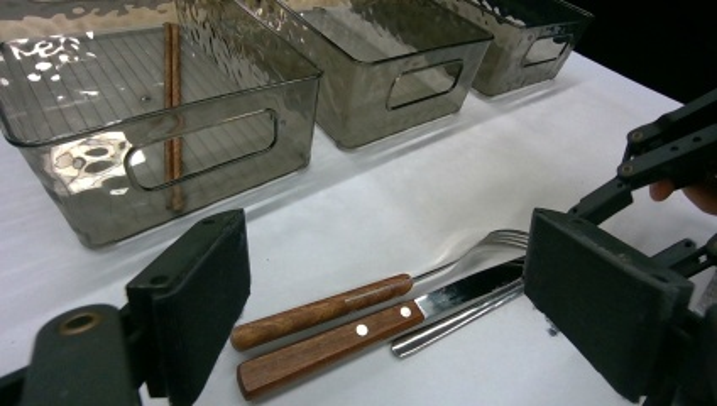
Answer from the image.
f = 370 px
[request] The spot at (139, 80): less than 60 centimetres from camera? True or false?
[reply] True.
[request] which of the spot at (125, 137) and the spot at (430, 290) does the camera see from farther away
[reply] The spot at (430, 290).
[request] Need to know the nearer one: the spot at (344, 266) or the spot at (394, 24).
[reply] The spot at (344, 266).
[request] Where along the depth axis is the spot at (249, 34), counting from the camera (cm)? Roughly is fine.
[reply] About 28 centimetres.
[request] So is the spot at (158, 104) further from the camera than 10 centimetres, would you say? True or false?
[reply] True.
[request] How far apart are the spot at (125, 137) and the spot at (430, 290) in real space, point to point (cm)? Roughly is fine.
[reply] About 18 centimetres.
